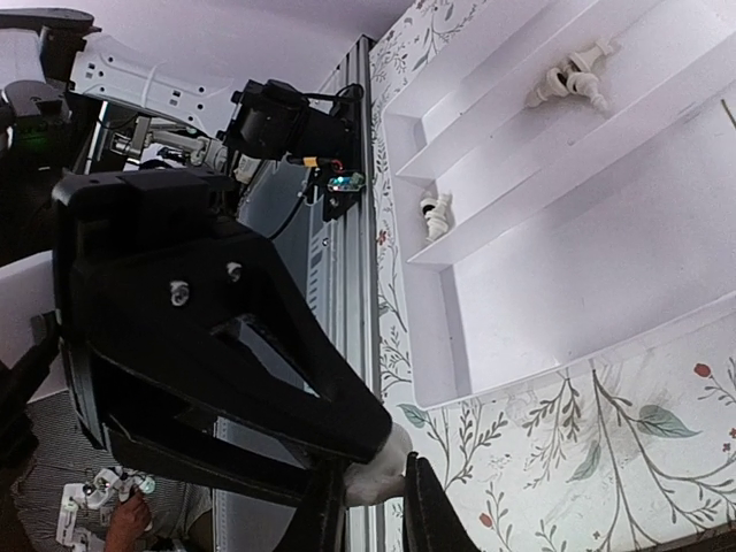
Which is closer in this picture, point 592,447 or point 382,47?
point 592,447

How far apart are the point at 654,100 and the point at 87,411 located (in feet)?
0.871

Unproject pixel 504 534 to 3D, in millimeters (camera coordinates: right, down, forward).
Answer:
(78, 151, 183)

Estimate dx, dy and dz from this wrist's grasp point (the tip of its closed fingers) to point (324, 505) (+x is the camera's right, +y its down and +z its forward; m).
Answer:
(-0.010, -0.005, -0.024)

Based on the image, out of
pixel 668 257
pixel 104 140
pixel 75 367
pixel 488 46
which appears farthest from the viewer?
pixel 104 140

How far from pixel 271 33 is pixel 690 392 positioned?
2.177ft

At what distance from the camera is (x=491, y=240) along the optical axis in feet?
0.814

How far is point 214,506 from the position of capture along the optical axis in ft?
2.127

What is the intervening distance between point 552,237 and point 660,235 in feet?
0.217

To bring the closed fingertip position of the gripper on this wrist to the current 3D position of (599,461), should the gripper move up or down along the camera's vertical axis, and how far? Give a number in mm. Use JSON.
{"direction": "down", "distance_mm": 40}

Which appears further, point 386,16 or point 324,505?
point 386,16

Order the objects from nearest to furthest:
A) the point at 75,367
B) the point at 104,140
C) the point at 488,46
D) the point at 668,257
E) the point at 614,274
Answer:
1. the point at 75,367
2. the point at 668,257
3. the point at 614,274
4. the point at 488,46
5. the point at 104,140

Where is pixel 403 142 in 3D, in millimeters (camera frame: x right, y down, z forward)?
(29, -115, 331)

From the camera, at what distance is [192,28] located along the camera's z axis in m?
0.505

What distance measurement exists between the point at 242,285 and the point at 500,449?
0.582 feet

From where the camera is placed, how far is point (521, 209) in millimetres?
220

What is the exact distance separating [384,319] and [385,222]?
3.63 inches

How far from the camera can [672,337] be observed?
0.140m

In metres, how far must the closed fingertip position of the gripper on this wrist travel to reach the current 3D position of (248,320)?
0.060

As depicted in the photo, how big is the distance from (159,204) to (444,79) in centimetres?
28.7

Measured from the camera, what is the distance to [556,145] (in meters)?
0.218

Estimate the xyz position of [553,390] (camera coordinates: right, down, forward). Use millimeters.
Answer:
(99, 63, 189)

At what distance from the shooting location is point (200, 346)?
0.273 ft

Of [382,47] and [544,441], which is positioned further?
[382,47]

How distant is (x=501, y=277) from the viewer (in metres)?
0.236

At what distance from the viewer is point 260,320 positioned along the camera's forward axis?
116 millimetres

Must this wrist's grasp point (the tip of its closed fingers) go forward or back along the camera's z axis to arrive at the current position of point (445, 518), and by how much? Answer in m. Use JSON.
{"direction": "back", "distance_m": 0.028}
